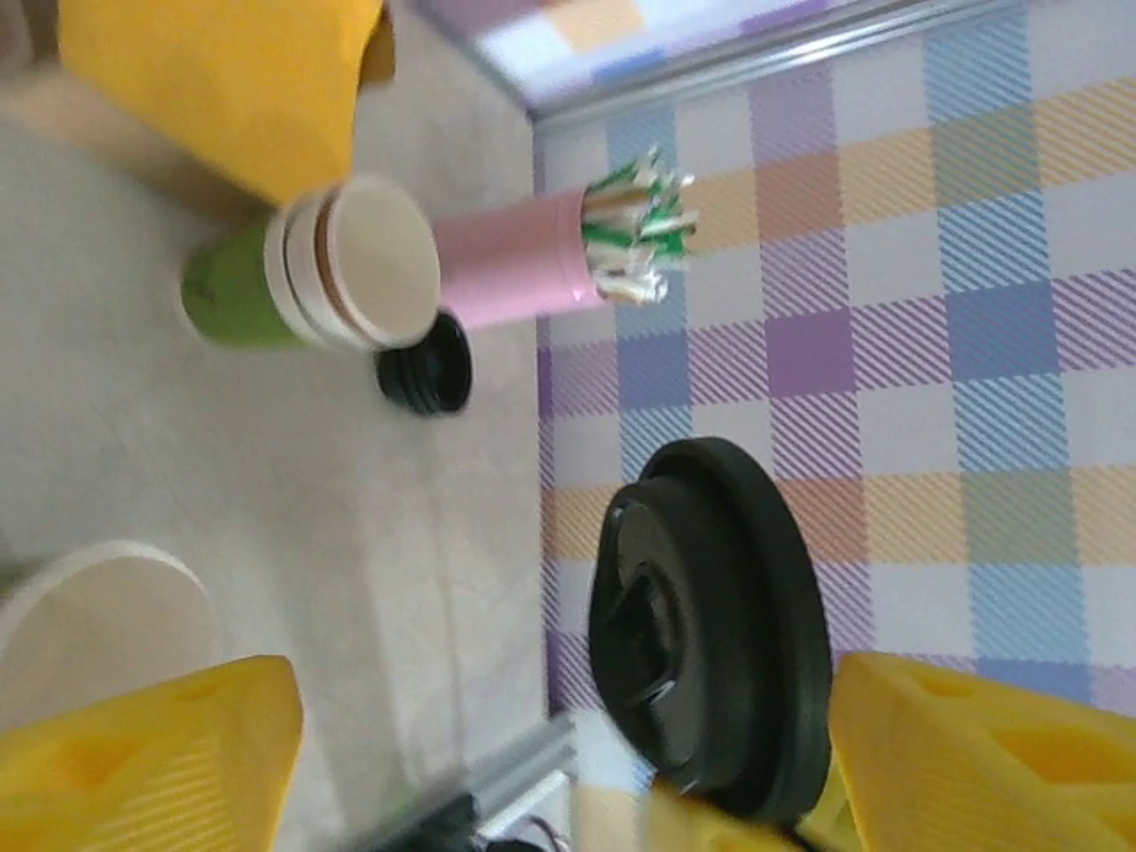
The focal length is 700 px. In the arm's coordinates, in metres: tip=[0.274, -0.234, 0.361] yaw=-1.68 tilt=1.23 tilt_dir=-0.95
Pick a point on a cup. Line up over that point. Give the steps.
Cup: pixel (112, 620)
Going straight down, the gripper lands: left of the picture
Offset right in the picture ≈ 0.118 m
Offset up in the picture ≈ 0.002 m
Picture right, in the arm's axes = (cos(yaw), sin(yaw)) = (cos(-1.68), sin(-1.68)) = (-0.109, -0.994)
Picture up, in the arm's axes = (-sin(yaw), cos(yaw)) = (0.994, -0.109)
Move = offset right × picture right + offset up × picture up = 0.118 × (-0.109, -0.994) + 0.002 × (0.994, -0.109) = (-0.011, -0.118) m
New position = tip + move = (0.274, -0.234) + (-0.011, -0.118) = (0.263, -0.352) m
Distance to move = √((-0.011)² + (-0.118)²) = 0.119 m
Lined up before the move (within 0.02 m)? 0.119 ≥ 0.02, so no
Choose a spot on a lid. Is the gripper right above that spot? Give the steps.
Lid: pixel (707, 638)
Going straight down, the gripper lands: left of the picture
Offset right in the picture ≈ 0.050 m
Offset up in the picture ≈ 0.004 m
Picture right, in the arm's axes = (cos(yaw), sin(yaw)) = (cos(-1.68), sin(-1.68)) = (-0.109, -0.994)
Picture up, in the arm's axes = (-sin(yaw), cos(yaw)) = (0.994, -0.109)
Move = offset right × picture right + offset up × picture up = 0.050 × (-0.109, -0.994) + 0.004 × (0.994, -0.109) = (-0.001, -0.050) m
New position = tip + move = (0.274, -0.234) + (-0.001, -0.050) = (0.273, -0.284) m
Distance to move = √((-0.001)² + (-0.050)²) = 0.050 m
Lined up (within 0.02 m)? 0.050 ≥ 0.02, so no
